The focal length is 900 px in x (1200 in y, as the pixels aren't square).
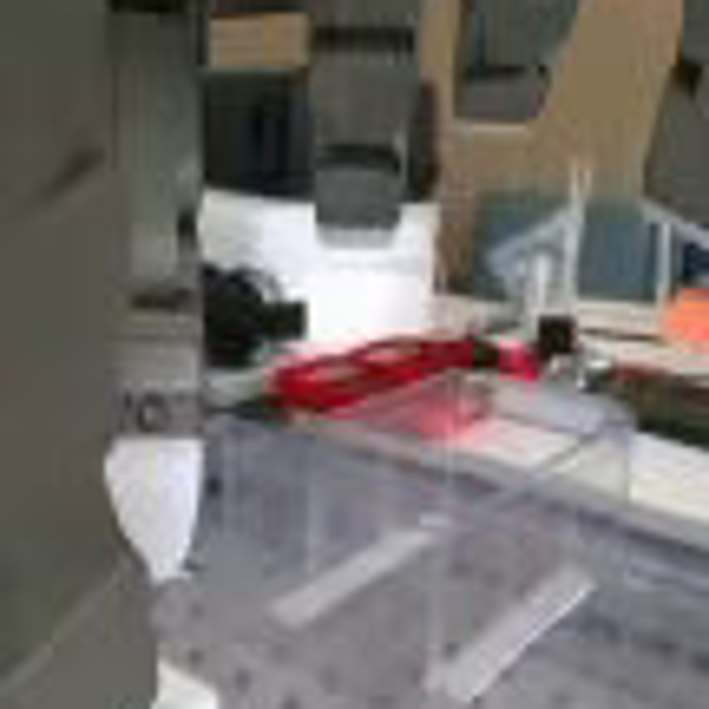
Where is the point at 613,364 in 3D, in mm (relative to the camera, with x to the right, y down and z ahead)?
(334, 11, 1174)

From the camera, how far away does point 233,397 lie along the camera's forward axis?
1.038 metres

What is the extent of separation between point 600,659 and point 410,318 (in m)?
1.096

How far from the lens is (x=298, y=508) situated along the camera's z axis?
0.401 metres

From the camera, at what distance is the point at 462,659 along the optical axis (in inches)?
13.77

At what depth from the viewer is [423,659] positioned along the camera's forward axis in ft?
1.170

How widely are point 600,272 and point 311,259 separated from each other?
147.9 centimetres

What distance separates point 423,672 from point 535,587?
0.060 m

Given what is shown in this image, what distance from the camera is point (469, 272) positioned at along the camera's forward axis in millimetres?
2979

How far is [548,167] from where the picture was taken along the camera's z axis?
2.939 meters

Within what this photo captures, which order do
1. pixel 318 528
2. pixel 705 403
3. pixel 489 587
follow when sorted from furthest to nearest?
pixel 705 403
pixel 318 528
pixel 489 587

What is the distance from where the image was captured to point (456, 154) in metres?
3.119

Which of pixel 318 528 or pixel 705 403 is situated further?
pixel 705 403

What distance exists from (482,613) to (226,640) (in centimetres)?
10.4

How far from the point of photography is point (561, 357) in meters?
1.176

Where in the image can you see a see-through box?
(443,502)

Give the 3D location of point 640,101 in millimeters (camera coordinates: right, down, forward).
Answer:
(855, -569, 2767)
